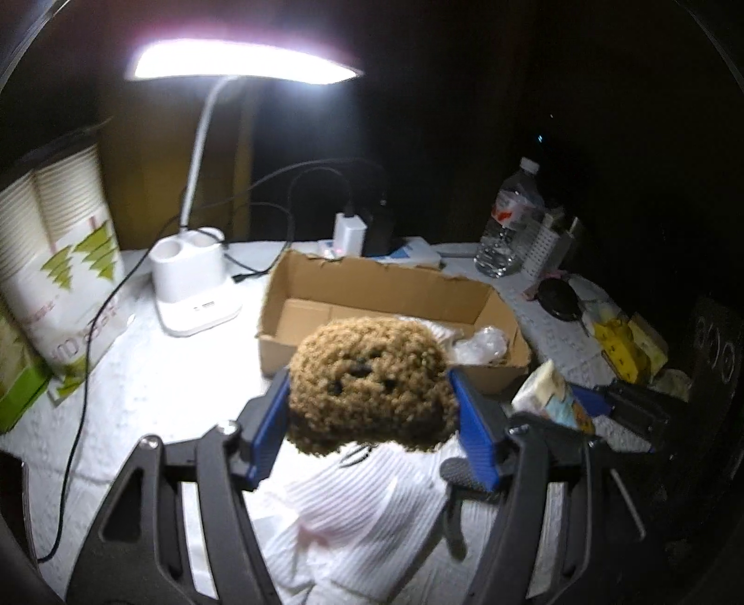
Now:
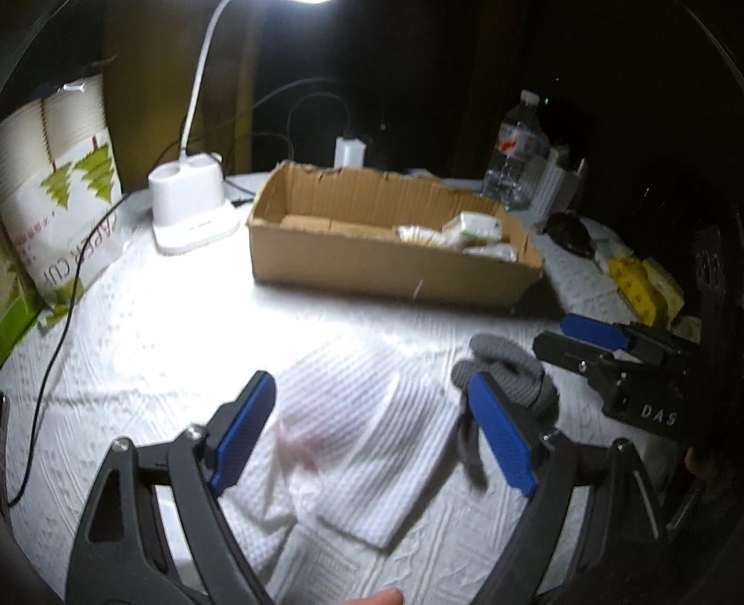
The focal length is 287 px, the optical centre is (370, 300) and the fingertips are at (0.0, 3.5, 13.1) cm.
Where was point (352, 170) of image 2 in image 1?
[353, 259]
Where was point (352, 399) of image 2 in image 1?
[359, 500]
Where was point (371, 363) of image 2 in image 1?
[374, 470]
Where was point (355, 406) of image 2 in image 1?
[362, 505]
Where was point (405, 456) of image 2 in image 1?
[400, 537]
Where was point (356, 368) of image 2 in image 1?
[363, 476]
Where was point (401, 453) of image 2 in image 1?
[397, 535]
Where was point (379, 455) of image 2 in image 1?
[380, 538]
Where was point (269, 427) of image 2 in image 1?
[293, 522]
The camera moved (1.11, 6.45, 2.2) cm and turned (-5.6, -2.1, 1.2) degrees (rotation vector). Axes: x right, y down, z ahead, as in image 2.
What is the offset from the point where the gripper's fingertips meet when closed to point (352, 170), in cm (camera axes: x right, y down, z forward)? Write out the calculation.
In image 1: (353, 259)
Lens distortion: too large to triangulate
Depth: about 28.4 cm
Right of the camera: about -2.0 cm
Down from the camera: about -13.9 cm
Offset = (right, down, depth) - fingertips = (-2.0, -13.9, 28.4) - (0.0, 3.5, 13.1) = (-2.0, -17.4, 15.3) cm
Between the fingers? no
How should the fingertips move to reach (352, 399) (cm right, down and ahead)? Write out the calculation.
In image 1: (359, 500)
Lens distortion: too large to triangulate
Depth: about 14.7 cm
Right of the camera: about -1.0 cm
Down from the camera: about 5.3 cm
Offset = (right, down, depth) - fingertips = (-1.0, 5.3, 14.7) - (0.0, 3.5, 13.1) = (-1.0, 1.8, 1.6) cm
Between the fingers? no
